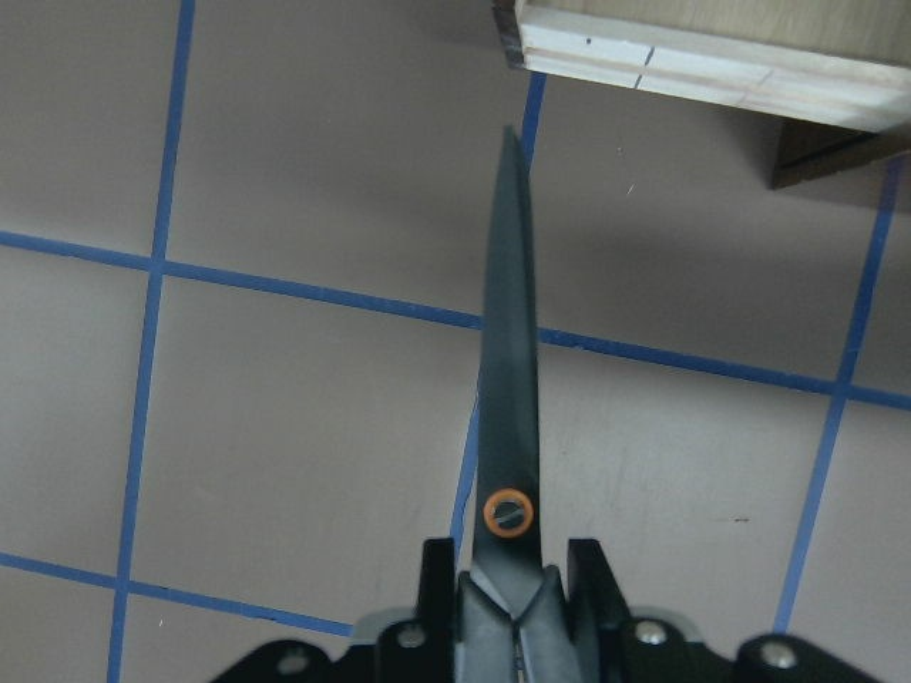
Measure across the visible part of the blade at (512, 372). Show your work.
Real size ≈ 1.3 cm
Endpoints: (480, 372), (535, 372)
Size in pixels = 535 - 480 = 55 px
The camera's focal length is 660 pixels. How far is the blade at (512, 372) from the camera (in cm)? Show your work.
Depth = focal length × real size / size in pixels = 660 × 1.3 / 55 = 15.6 cm
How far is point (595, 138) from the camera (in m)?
0.435
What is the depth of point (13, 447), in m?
0.486
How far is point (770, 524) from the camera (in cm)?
46.1
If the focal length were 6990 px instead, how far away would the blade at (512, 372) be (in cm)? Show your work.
Depth = focal length × real size / size in pixels = 6990 × 1.3 / 55 = 165.2 cm
